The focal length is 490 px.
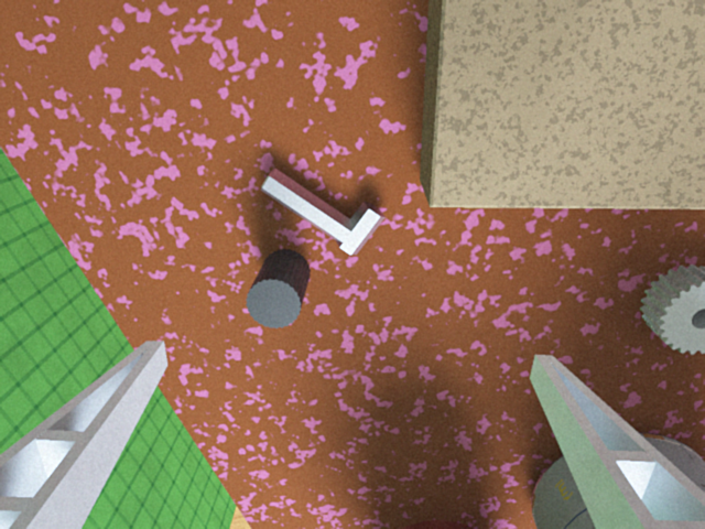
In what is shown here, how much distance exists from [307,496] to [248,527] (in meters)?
1.57

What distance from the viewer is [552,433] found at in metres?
0.20

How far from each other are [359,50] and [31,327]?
23.11 inches

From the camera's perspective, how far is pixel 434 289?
0.18m

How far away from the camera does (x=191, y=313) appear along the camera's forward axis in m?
0.19

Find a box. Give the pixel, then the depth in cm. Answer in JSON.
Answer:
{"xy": [564, 104], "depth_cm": 12.1}

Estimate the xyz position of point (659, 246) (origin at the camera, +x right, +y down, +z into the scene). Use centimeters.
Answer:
(10.6, -0.6, 16.9)

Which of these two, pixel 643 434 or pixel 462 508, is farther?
pixel 462 508

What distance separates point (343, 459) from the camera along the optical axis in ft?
0.70

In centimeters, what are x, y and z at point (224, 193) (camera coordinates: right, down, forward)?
(-4.4, -2.4, 16.7)

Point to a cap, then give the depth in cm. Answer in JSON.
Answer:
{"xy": [279, 289], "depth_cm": 15.2}

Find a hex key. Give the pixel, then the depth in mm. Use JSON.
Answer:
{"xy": [324, 213], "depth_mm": 161}

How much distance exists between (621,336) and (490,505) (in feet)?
0.32

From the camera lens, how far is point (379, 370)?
0.635 ft

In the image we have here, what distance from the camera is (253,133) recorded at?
0.16 meters

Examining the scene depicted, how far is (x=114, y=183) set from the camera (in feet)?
0.55

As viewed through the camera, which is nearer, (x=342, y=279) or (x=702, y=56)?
(x=702, y=56)

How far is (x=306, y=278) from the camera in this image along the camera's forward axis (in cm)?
17.0

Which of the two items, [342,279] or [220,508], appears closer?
[342,279]

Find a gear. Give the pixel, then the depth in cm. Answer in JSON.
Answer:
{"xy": [678, 309], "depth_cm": 16.3}

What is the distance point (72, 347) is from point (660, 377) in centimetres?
64.7
